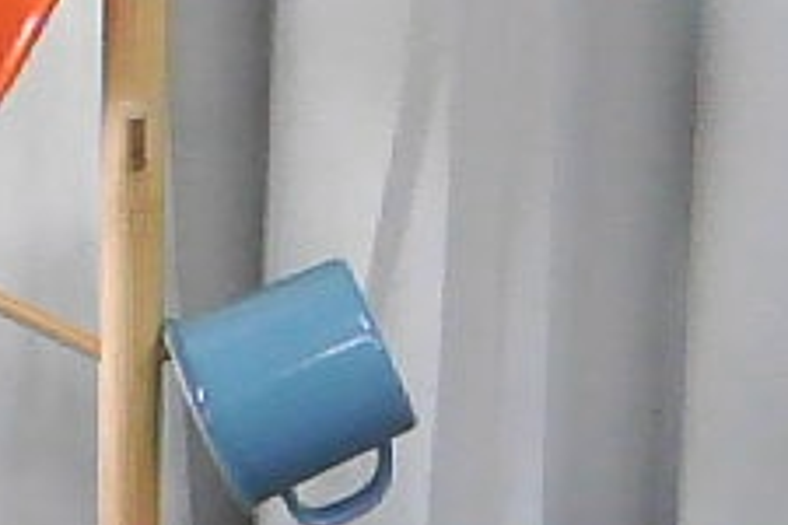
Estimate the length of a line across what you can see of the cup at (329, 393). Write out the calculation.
Actual span ~ 6.6 cm
Edge pixels: (208, 440), (395, 369)
Apparent span = sqrt((395 - 208)**2 + (440 - 369)**2) = 200 px
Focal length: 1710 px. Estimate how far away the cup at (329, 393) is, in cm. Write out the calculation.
Distance = focal length * actual span / apparent span = 1710 * 6.6 / 200 = 56.4 cm
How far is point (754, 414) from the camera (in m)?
0.725
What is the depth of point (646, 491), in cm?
76.1
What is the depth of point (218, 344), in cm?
56.8
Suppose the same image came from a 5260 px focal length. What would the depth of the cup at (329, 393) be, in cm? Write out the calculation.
Distance = focal length * actual span / apparent span = 5260 * 6.6 / 200 = 173.6 cm
